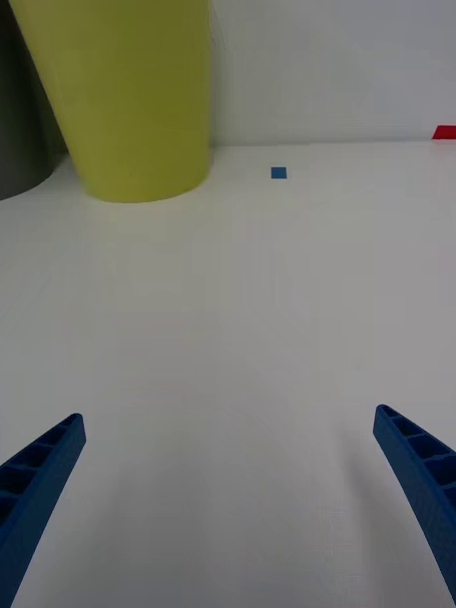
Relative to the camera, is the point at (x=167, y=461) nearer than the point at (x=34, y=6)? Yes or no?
Yes
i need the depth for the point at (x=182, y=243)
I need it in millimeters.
369 millimetres
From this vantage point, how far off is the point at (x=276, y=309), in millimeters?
292 millimetres
